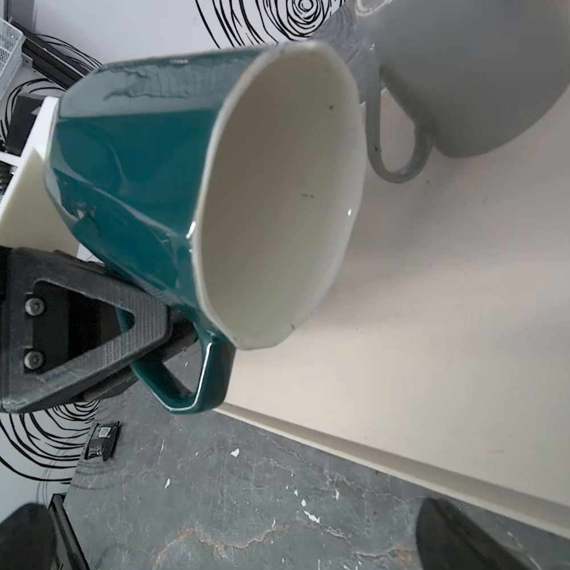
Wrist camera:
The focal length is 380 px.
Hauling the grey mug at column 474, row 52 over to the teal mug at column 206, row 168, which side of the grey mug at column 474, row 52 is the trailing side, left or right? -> right
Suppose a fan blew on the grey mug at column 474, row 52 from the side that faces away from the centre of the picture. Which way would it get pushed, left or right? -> left
